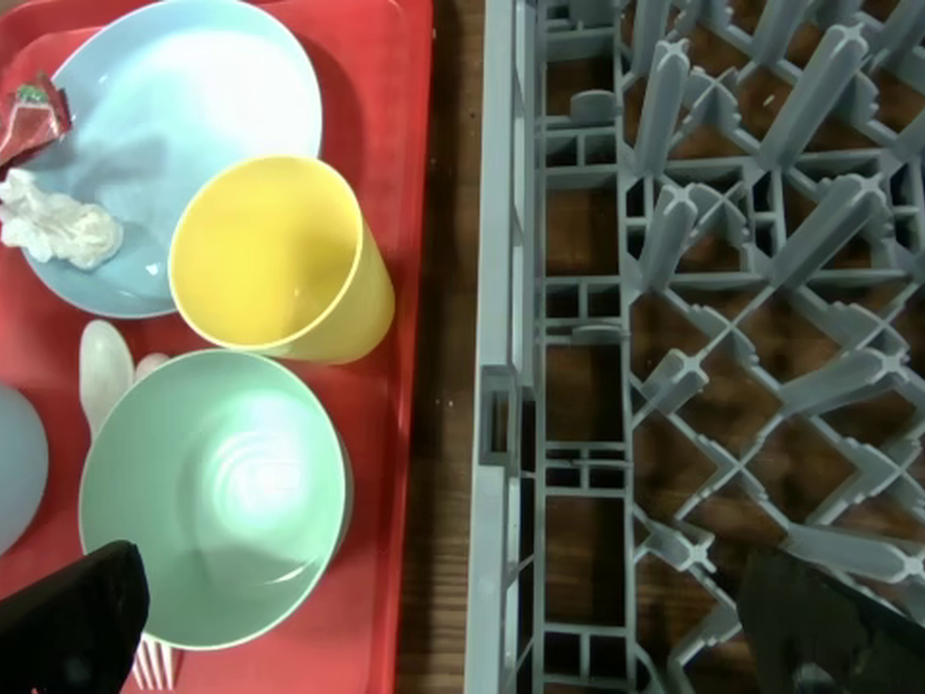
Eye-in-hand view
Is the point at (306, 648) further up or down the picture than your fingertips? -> down
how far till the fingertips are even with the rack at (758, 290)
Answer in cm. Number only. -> 17.9
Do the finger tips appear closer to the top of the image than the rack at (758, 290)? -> no
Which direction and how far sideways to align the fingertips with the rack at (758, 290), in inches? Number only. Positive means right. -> +5.2
